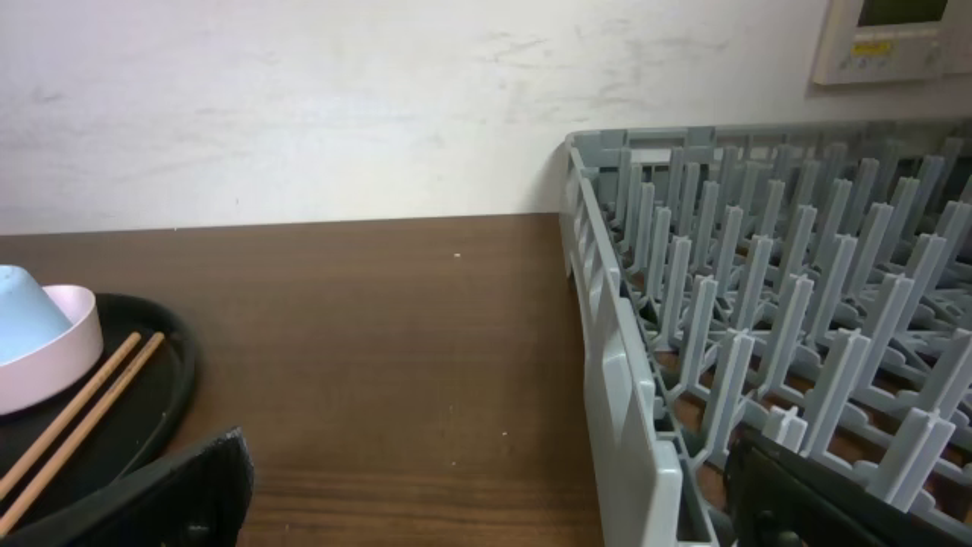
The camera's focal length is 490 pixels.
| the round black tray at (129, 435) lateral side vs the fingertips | left |
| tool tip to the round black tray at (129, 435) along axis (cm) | 17.9 |
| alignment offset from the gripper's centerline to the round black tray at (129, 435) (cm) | 23.8 left / 16.5 down |
